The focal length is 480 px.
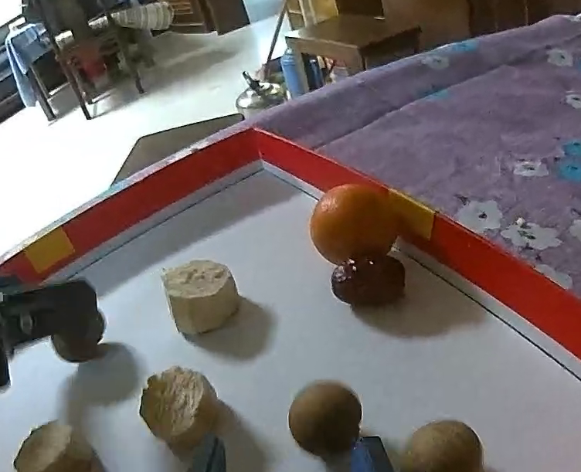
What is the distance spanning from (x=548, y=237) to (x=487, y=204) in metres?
0.037

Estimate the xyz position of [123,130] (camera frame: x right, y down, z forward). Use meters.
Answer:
(-0.894, -0.600, 2.453)

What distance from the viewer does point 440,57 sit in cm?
35.0

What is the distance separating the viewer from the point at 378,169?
0.269 m

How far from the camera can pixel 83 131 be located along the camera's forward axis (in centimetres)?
266.9

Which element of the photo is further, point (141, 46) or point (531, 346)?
point (141, 46)

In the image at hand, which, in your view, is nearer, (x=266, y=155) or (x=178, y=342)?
(x=178, y=342)

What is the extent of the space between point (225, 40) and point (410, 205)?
352.4 centimetres

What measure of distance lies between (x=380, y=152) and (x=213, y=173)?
0.099 m

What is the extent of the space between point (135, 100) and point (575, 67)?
2835mm

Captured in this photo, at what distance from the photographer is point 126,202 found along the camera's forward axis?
0.837ft

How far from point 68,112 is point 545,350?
3.523 metres

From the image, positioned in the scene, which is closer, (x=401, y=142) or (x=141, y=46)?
(x=401, y=142)

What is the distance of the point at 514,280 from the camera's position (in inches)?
6.07

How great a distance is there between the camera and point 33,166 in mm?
2520

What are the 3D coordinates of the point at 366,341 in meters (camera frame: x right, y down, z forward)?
(0.028, 0.037, 0.168)

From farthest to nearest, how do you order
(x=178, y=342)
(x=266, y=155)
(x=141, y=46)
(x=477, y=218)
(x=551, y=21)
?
(x=141, y=46)
(x=551, y=21)
(x=266, y=155)
(x=477, y=218)
(x=178, y=342)

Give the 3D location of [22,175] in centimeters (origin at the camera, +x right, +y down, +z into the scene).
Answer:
(-155.3, -41.9, 247.8)

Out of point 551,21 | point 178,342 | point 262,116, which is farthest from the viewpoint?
point 551,21

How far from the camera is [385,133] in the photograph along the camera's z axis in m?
0.296

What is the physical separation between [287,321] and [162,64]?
3.482 metres

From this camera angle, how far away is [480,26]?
131.7cm

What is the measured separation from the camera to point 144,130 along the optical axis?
2363 mm
